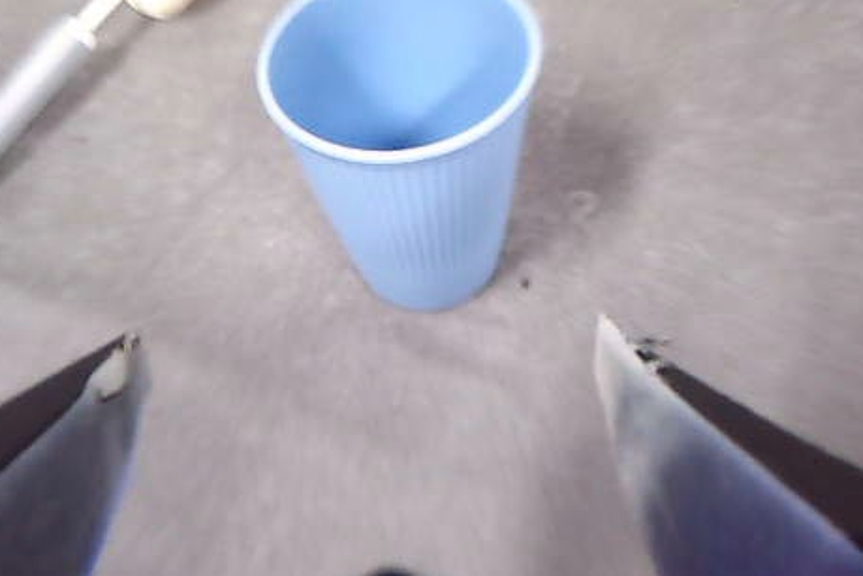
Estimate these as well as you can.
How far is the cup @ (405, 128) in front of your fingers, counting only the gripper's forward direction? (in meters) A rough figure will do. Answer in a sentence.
Along the tool axis, the cup @ (405, 128) sits beyond the tool tip by 0.18 m.
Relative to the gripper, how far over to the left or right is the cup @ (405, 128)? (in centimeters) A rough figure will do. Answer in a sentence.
For the fingers to line up with the cup @ (405, 128), the hand should shift 1 cm to the right.
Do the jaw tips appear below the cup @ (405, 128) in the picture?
Yes.
